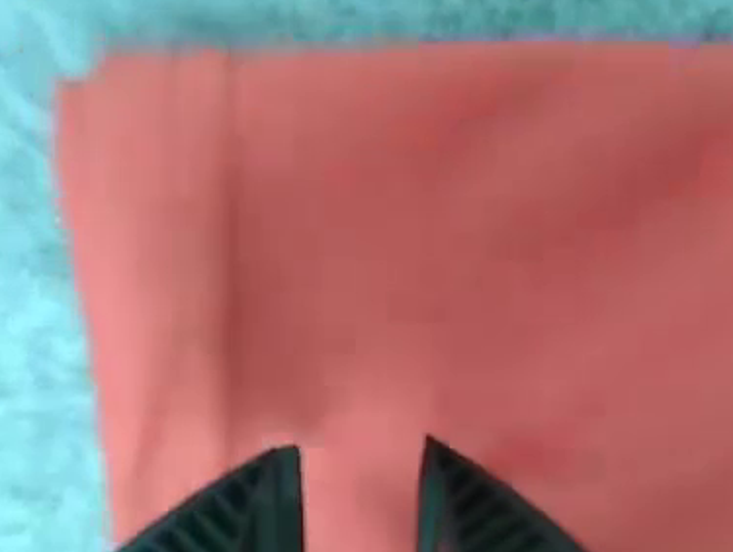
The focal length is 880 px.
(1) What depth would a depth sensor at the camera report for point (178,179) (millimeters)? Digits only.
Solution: 131
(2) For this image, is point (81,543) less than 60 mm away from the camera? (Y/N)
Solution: N
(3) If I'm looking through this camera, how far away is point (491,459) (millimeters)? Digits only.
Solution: 137
